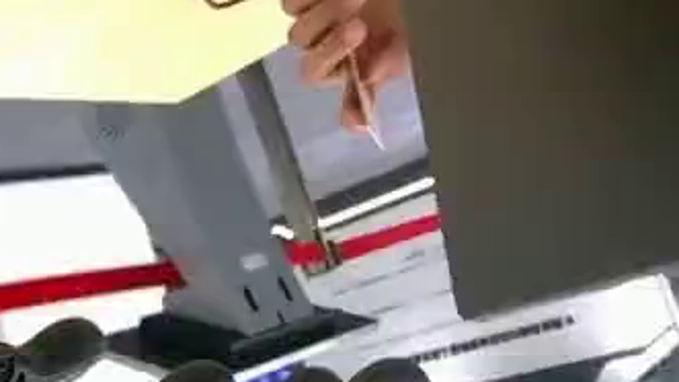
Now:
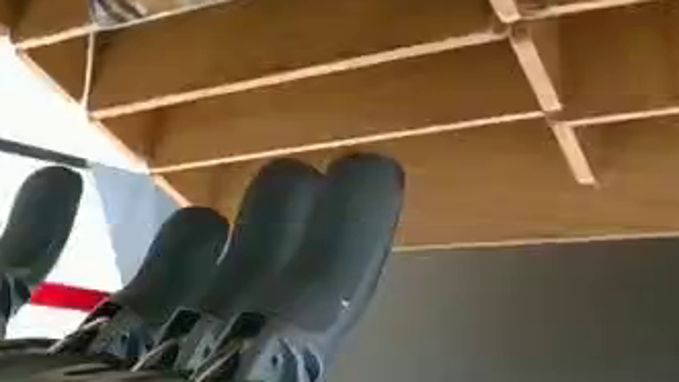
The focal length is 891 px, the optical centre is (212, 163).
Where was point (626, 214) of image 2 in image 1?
out of view
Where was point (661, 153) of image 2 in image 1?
out of view
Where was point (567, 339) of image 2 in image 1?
out of view
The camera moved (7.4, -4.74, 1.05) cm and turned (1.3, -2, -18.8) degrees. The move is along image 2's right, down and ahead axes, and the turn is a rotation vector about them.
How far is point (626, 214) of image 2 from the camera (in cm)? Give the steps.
Match in image 1: out of view, so can't triangulate
Depth ≈ 19.0 cm
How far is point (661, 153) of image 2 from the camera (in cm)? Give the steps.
Match in image 1: out of view, so can't triangulate
Depth ≈ 19.0 cm
